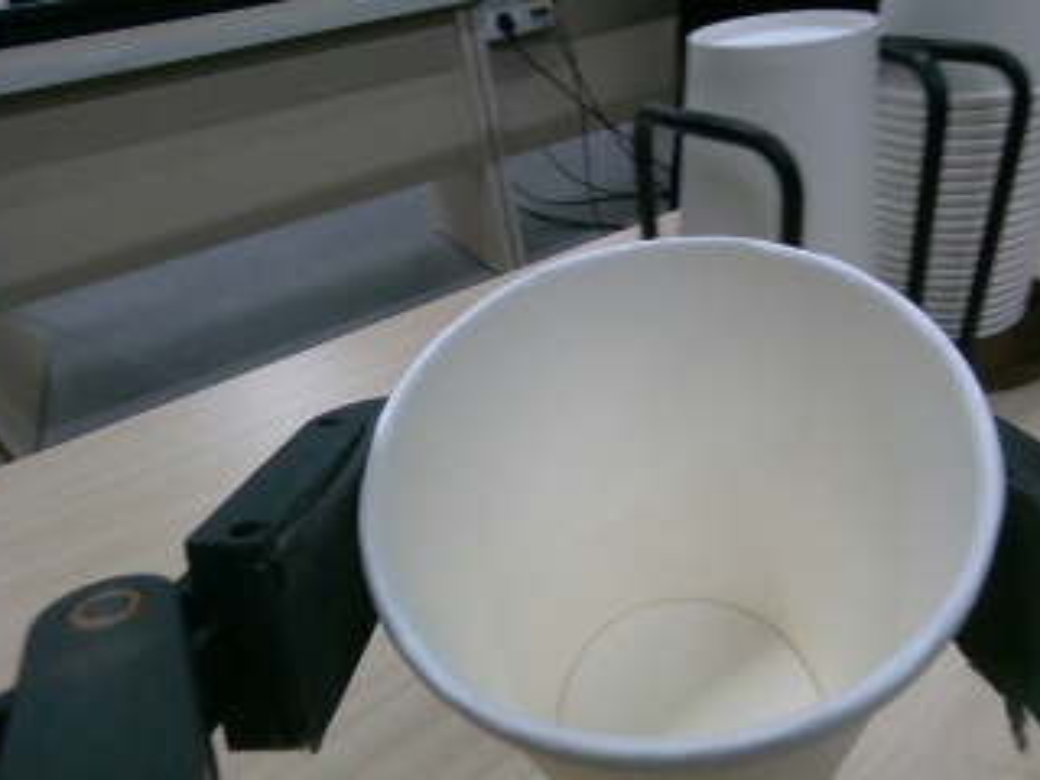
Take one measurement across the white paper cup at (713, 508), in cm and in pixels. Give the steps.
True span ≈ 6.2 cm
Edge pixels: (362, 508), (1002, 508)
Span in pixels = 1002 - 362 = 640 px
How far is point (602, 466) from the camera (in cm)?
11.4
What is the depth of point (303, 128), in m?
1.374
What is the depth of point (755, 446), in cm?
10.7
